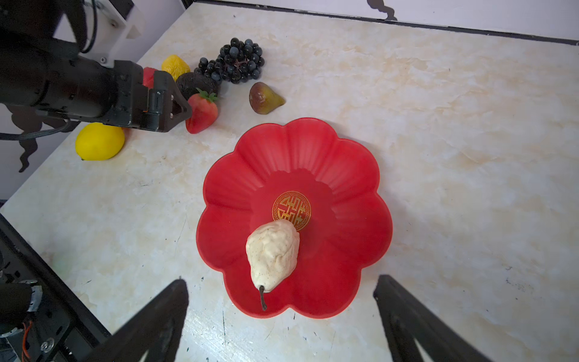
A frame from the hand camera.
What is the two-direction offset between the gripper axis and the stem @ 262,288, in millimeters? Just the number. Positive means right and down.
[-22, 106]
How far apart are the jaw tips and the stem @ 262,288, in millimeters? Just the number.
133
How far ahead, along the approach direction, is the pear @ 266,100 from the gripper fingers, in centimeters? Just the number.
32.2
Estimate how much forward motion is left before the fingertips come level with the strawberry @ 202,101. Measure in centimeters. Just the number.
33.4
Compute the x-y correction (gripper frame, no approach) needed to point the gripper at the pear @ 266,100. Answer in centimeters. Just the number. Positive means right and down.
[-3.2, -3.6]
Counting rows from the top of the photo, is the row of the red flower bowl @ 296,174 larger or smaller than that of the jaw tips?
smaller
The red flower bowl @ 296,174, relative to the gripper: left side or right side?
right
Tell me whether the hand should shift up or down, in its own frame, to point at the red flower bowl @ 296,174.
down
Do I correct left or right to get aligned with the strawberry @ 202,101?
left
